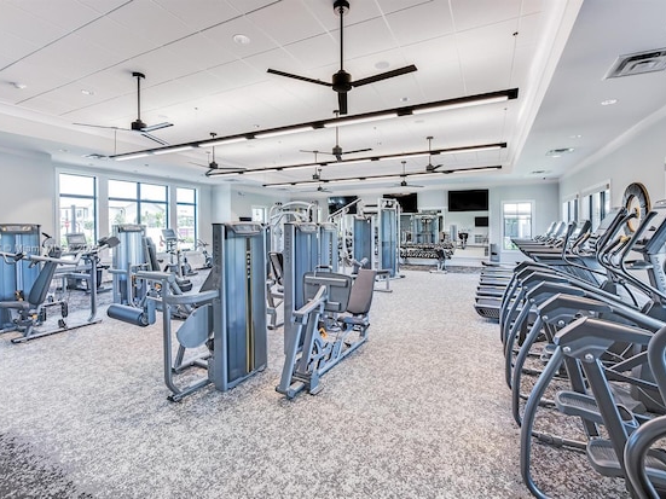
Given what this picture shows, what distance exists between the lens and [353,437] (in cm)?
227

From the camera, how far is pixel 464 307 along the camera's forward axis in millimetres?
6026

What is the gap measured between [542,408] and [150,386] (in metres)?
3.10

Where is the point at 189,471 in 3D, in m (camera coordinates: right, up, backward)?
(-0.79, -1.22, -1.95)

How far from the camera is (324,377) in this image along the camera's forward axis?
319 centimetres

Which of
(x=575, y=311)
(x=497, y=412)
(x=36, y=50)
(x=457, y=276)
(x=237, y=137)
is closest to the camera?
(x=575, y=311)

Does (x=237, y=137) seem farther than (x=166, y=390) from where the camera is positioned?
Yes

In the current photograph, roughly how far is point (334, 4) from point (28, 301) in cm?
493

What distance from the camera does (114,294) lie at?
19.5ft

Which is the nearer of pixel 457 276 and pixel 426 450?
pixel 426 450

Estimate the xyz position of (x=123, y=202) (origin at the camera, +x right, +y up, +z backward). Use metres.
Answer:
(-5.82, 1.31, -9.92)

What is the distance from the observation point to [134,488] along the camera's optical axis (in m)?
1.83

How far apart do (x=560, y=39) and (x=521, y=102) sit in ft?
8.94

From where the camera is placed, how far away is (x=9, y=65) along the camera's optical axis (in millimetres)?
4085

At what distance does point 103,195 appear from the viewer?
365 inches

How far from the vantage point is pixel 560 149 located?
6846 mm

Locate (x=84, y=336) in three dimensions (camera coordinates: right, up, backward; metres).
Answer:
(-3.11, -1.09, -4.45)

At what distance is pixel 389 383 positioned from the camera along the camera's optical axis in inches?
121

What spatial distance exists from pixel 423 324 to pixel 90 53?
201 inches

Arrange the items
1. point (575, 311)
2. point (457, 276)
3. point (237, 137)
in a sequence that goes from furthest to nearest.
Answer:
point (457, 276), point (237, 137), point (575, 311)

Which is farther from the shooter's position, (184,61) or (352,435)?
(184,61)

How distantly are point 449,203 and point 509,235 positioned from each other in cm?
241

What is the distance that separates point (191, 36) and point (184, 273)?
5.88m
